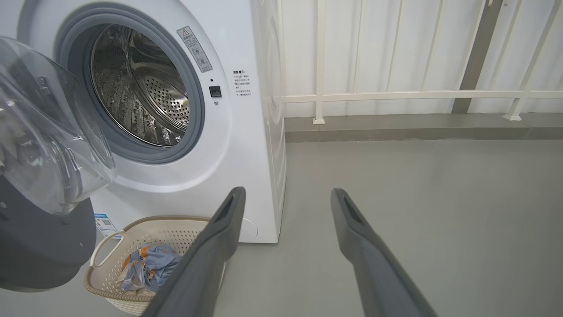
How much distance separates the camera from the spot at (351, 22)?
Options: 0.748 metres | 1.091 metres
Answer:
1.091 metres
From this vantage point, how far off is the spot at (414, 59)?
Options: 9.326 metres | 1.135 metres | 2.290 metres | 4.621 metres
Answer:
1.135 metres
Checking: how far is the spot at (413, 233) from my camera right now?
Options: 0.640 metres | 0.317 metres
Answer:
0.640 metres
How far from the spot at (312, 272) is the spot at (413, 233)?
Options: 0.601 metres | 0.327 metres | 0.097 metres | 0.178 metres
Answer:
0.327 metres
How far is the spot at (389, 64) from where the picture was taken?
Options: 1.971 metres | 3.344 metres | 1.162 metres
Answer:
1.162 metres
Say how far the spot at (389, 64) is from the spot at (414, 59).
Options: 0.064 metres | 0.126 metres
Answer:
0.126 metres
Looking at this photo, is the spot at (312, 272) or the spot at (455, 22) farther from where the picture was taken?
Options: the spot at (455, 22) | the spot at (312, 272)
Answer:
the spot at (455, 22)
